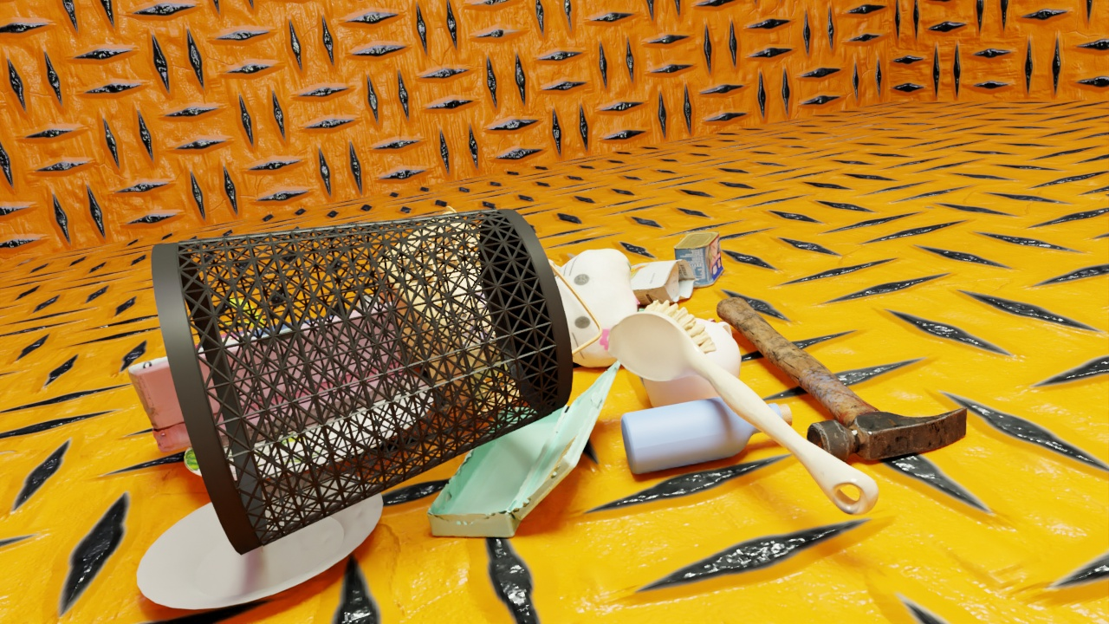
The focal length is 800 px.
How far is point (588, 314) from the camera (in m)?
0.830
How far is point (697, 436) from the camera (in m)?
0.598
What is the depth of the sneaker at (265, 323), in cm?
90.0
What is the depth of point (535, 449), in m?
0.608
